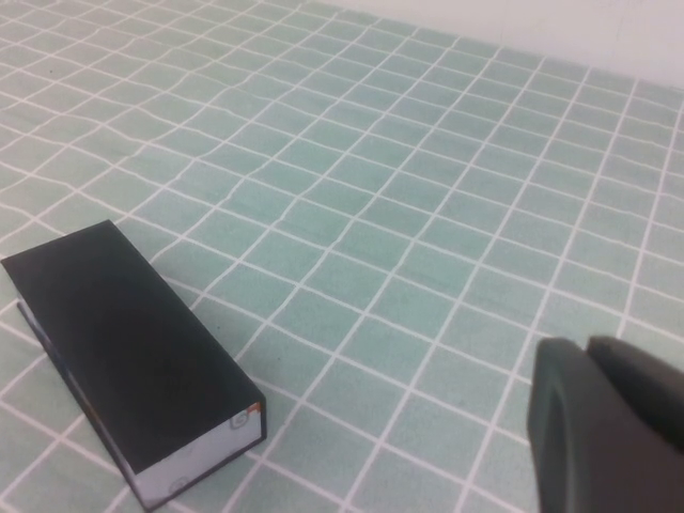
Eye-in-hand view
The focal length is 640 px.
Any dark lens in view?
No.
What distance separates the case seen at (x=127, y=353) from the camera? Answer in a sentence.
Relative to the camera, the case seen at (x=127, y=353) sits at a depth of 32.0 cm.
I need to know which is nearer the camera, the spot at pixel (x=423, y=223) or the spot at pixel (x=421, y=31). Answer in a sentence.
Between the spot at pixel (x=423, y=223) and the spot at pixel (x=421, y=31), the lens is nearest to the spot at pixel (x=423, y=223).
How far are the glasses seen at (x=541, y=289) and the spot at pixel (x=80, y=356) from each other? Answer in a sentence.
I can't tell, because I don't see any glasses.
